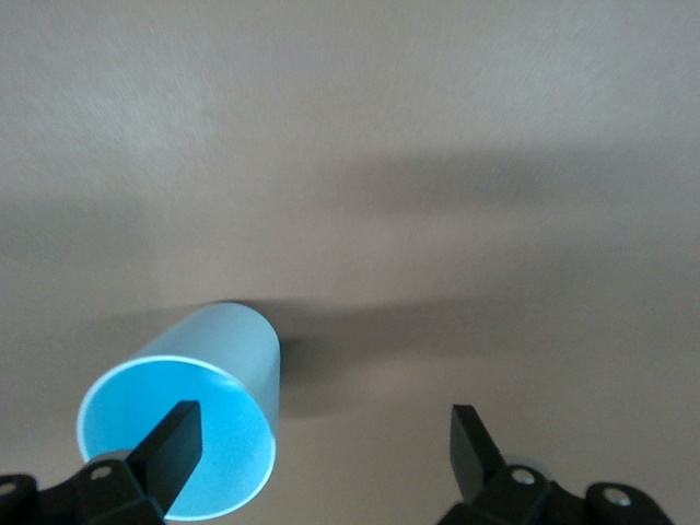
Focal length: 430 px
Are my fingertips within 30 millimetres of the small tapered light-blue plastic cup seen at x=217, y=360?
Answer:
no
